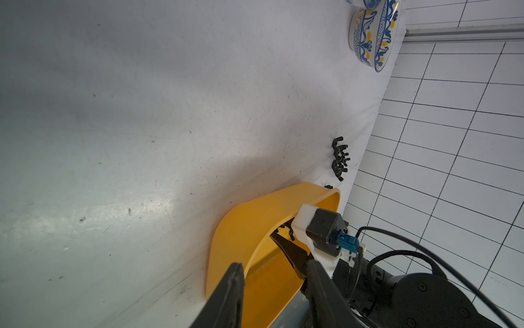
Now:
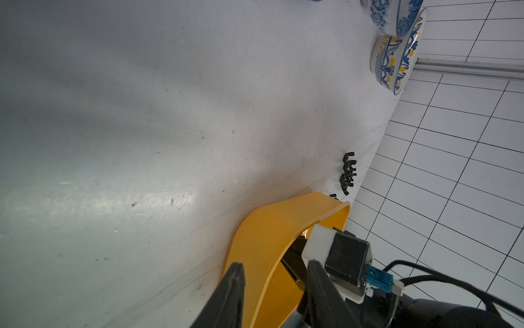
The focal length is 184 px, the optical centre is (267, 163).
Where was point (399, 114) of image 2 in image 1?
[392, 91]
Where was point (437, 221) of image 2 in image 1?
[439, 197]
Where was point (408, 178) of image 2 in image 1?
[406, 156]
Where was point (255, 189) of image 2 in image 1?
[231, 187]
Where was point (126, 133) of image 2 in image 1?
[53, 147]
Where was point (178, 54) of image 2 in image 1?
[99, 55]
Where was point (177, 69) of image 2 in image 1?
[102, 72]
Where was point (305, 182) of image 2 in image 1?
[291, 173]
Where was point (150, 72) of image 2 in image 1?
[67, 79]
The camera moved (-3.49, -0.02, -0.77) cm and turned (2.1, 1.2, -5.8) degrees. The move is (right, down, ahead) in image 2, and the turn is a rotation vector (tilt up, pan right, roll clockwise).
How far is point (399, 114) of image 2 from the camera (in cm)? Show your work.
In image 1: (392, 91)
Lens distortion: small
With the camera's turn undone = (392, 91) rotated by (-2.1, -1.2, 5.8) degrees = (391, 112)
Parallax in x = 391 - 399 = -8 px, too small to triangulate
Depth by eye ≈ 69.0 cm
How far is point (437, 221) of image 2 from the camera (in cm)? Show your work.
In image 1: (439, 197)
Lens distortion: small
With the camera's turn undone = (439, 197) rotated by (-2.1, -1.2, 5.8) degrees = (429, 220)
Parallax in x = 429 - 437 = -8 px, too small to triangulate
Depth by eye ≈ 60.6 cm
